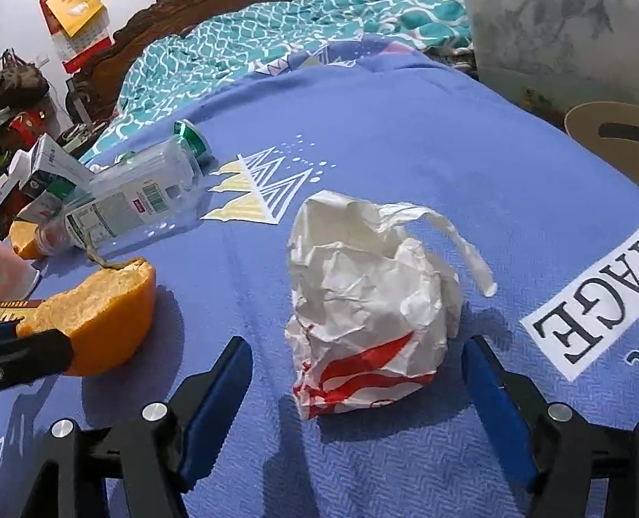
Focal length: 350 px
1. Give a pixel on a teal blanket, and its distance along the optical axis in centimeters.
(300, 26), 138.7 cm
